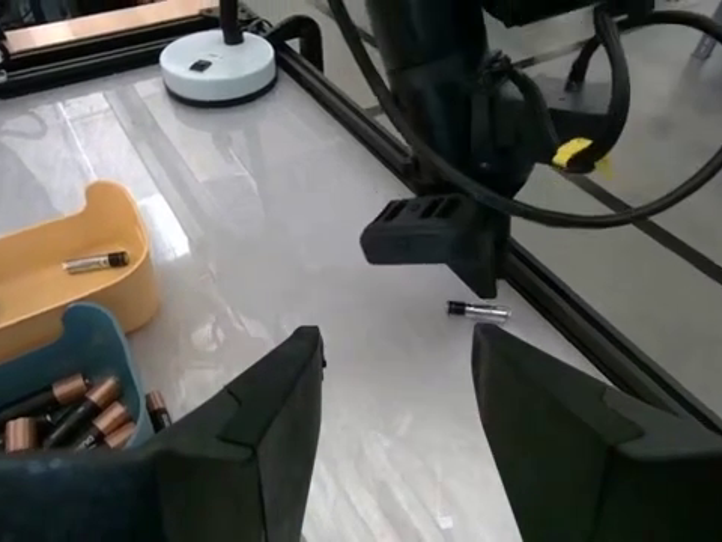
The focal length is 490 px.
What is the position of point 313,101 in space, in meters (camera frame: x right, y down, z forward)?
(-0.052, -0.185, 0.530)

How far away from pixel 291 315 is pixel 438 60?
187mm

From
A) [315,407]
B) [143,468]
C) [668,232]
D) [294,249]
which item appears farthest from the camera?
[668,232]

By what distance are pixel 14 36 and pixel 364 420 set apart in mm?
663

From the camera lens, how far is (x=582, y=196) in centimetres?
175.9

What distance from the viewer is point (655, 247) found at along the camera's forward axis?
1.599 metres

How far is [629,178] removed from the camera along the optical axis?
1.838 metres

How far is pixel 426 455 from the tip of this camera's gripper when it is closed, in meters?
0.191

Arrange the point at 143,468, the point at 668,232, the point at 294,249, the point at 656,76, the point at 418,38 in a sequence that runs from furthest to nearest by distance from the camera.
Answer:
the point at 656,76 > the point at 668,232 > the point at 294,249 > the point at 418,38 > the point at 143,468

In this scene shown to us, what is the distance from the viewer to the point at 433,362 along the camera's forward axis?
31.7cm

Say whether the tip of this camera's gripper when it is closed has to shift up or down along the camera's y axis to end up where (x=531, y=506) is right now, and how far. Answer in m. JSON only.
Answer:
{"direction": "down", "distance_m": 0.020}

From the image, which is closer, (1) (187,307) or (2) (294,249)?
(1) (187,307)

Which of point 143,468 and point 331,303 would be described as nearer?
point 143,468

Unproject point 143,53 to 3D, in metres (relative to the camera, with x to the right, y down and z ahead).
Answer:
(-0.260, -0.260, 0.572)

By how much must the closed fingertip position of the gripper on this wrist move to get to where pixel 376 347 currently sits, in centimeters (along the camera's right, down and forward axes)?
(0.2, 3.2, 21.5)

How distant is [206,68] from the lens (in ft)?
1.693

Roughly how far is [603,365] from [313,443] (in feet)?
0.907

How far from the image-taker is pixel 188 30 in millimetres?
623

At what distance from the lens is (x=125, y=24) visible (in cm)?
61.7

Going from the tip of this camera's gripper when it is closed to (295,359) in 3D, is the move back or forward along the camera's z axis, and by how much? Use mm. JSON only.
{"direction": "back", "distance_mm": 25}

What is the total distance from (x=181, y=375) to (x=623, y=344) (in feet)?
0.925

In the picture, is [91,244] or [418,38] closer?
[418,38]

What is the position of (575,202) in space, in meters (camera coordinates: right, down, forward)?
(0.757, -0.242, 1.732)

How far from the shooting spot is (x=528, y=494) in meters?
0.081

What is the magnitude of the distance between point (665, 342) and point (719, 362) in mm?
136

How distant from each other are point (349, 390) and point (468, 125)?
171mm

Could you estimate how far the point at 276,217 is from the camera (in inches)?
15.96
